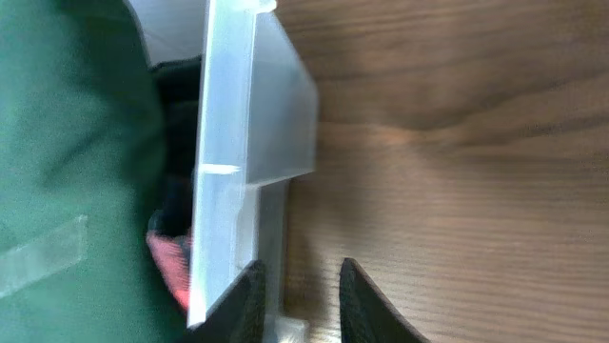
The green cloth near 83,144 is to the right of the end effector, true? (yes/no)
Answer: No.
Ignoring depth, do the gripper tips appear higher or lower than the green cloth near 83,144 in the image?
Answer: Lower.
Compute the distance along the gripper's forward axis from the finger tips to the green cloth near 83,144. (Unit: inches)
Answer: 0.6
